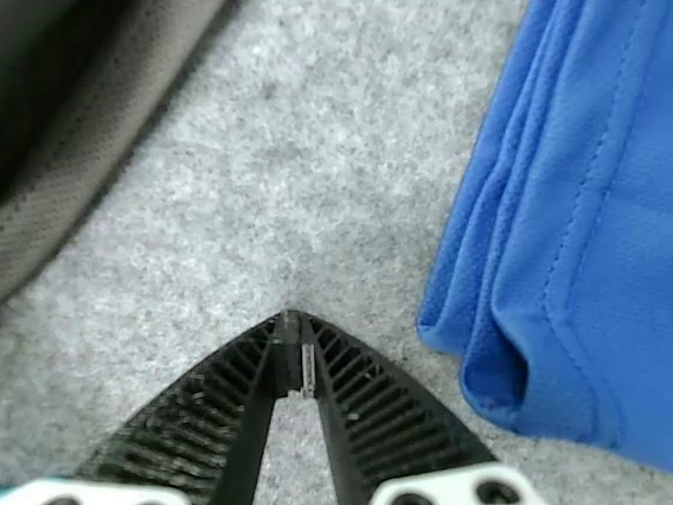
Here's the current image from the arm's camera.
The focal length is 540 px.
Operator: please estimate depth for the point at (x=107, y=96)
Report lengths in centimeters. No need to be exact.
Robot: Around 11 centimeters.
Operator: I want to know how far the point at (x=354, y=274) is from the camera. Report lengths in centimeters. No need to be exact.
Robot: Around 12 centimeters.
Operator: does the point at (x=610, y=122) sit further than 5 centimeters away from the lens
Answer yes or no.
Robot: Yes.
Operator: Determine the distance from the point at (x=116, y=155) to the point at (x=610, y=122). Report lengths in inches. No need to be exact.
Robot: Around 4 inches.
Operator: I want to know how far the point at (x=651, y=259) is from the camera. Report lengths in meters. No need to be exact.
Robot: Around 0.12 meters.
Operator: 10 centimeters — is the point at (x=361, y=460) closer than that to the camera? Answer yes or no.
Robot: Yes.
